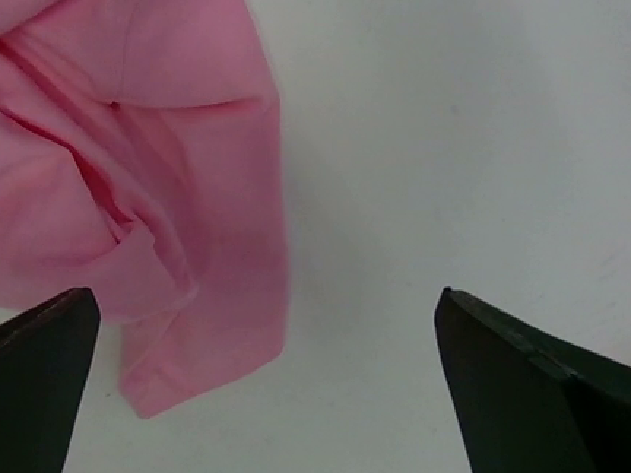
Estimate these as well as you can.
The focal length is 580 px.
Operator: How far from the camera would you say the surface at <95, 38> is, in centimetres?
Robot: ~19.8 cm
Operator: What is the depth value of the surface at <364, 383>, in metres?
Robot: ~0.311 m
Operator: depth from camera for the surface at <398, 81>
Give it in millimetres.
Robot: ~248 mm
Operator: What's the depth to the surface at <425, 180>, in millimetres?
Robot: ~273 mm
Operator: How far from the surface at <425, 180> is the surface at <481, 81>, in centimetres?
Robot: ~5.0 cm
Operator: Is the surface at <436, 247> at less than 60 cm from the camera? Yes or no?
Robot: yes
